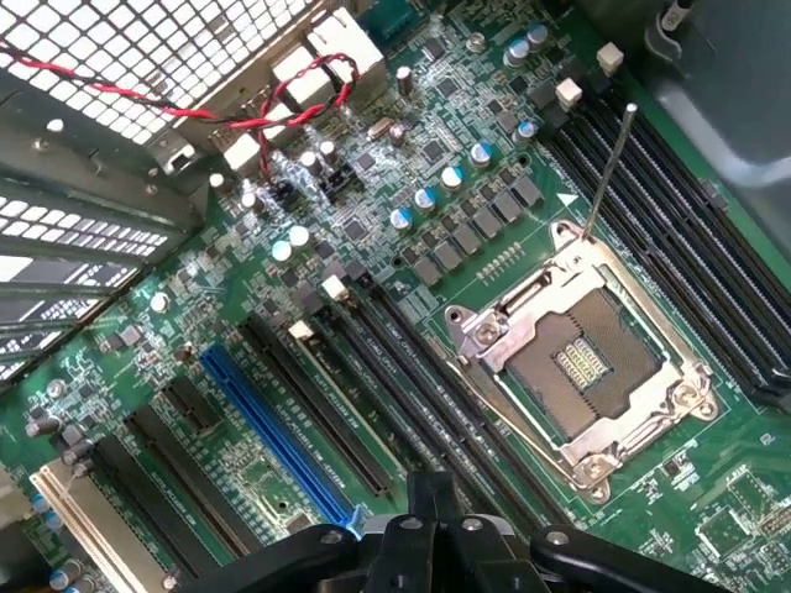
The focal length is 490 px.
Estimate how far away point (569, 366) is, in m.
0.200
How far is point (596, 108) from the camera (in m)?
0.195
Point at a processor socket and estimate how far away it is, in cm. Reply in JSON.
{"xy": [575, 357], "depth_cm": 19.9}
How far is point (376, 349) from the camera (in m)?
0.202
